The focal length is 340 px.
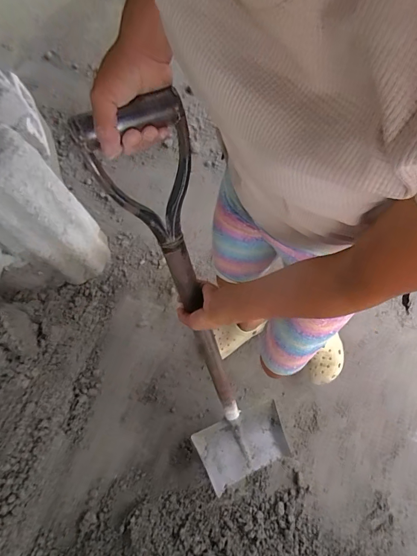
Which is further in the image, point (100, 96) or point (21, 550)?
point (21, 550)

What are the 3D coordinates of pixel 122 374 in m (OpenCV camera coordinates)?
(-0.289, 0.334, 1.135)

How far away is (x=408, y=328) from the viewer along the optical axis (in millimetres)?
1126

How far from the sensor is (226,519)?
935 millimetres

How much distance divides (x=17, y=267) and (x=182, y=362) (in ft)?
1.90

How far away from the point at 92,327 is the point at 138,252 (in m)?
0.32

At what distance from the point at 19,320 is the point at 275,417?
2.570 feet

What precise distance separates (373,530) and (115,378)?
925mm

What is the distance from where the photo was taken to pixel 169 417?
1073mm

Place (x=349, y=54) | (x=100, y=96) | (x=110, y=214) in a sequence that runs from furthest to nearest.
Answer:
(x=110, y=214), (x=100, y=96), (x=349, y=54)

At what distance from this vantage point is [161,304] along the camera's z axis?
3.986 feet

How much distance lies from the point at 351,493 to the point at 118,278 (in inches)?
40.95

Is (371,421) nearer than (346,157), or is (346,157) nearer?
(346,157)

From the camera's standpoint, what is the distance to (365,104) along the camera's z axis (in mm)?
155

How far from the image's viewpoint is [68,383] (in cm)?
107.0

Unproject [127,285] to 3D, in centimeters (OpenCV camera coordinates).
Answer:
(-28.8, 3.5, 124.5)

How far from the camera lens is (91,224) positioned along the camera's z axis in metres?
1.14

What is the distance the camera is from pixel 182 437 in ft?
3.44

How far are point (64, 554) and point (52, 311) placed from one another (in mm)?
728

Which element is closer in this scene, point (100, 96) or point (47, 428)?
point (100, 96)

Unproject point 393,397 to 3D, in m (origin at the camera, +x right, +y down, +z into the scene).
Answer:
(0.607, 0.397, 1.051)

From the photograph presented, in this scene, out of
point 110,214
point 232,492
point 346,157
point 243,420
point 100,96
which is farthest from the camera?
point 110,214

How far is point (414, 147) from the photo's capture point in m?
0.13
